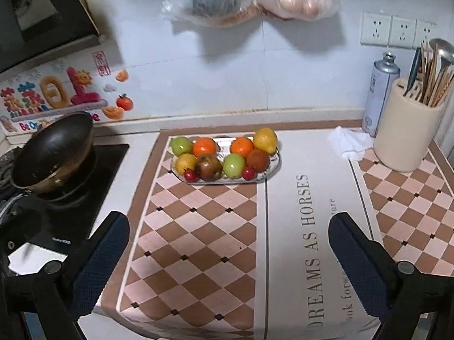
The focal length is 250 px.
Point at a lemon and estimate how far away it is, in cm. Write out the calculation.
Position in the image: (264, 139)
Edges: (254, 133), (277, 145)
Size in the image = √((277 - 254)² + (145 - 133)²) = 26 px
True size ≈ 6.1 cm
Distance = focal length × true size / size in the image = 250 × 6.1 / 26 = 58.7 cm
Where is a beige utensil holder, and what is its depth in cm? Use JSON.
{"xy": [408, 125], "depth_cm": 46.4}
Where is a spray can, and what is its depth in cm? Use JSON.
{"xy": [386, 72], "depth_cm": 52.3}
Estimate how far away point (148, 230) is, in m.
0.52
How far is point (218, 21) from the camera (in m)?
0.52
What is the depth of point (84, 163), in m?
0.58
